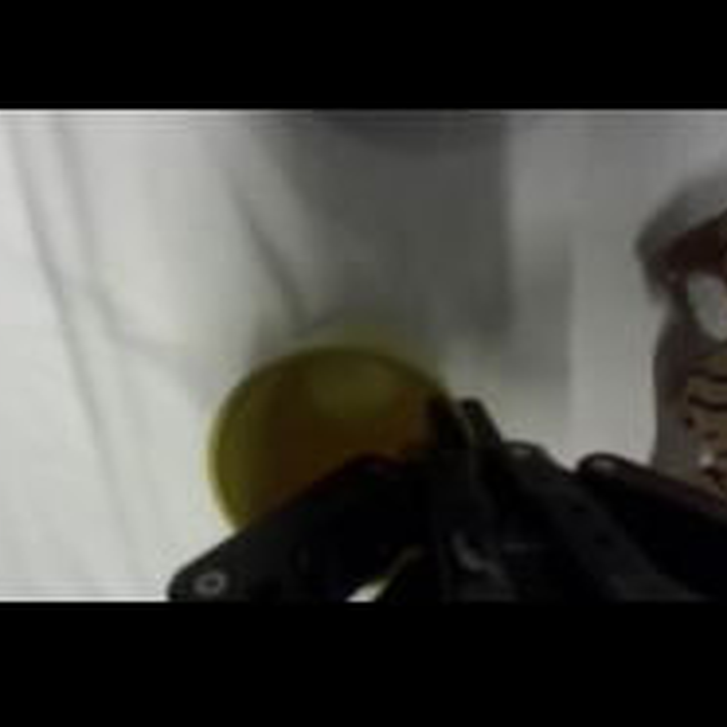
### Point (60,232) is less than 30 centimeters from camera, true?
yep

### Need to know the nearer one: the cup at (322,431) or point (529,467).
point (529,467)

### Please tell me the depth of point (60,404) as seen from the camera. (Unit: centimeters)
~22.0 centimeters

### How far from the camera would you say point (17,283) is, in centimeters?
~20.5 centimeters

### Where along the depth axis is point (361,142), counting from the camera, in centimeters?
~18.9 centimeters

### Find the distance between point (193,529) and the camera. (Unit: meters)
~0.237 meters

